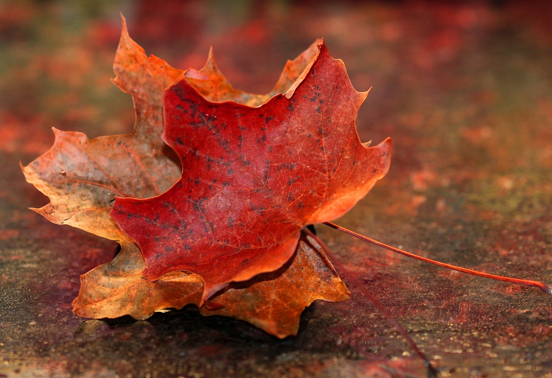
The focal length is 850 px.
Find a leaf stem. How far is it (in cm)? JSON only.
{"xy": [374, 301], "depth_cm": 23.2}
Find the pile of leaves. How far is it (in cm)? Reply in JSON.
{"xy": [214, 190], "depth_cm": 24.6}
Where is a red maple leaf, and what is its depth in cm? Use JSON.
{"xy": [252, 177], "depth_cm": 24.6}
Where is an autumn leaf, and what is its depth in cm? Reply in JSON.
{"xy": [148, 175], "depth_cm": 28.3}
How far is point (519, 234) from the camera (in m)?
0.315
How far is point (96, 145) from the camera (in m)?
0.278
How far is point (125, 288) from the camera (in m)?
0.253
